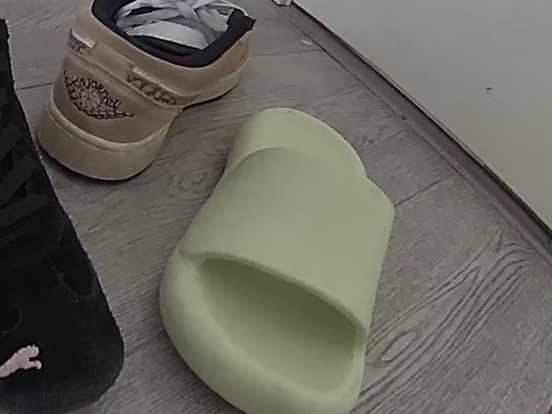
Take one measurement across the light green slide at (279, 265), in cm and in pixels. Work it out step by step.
Real size ≈ 9.6 cm
Edge pixels: (194, 218), (371, 316)
Apparent size = √((371 − 194)² + (316 − 218)²) = 202 px
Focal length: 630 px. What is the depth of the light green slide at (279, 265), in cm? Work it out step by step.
Distance from the camera = focal length × real size ÷ apparent size = 630 × 9.6 ÷ 202 = 29.9 cm
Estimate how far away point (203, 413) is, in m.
0.282
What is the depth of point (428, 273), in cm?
43.0
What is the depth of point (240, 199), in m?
0.299
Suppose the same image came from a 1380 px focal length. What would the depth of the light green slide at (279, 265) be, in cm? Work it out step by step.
Distance from the camera = focal length × real size ÷ apparent size = 1380 × 9.6 ÷ 202 = 65.6 cm
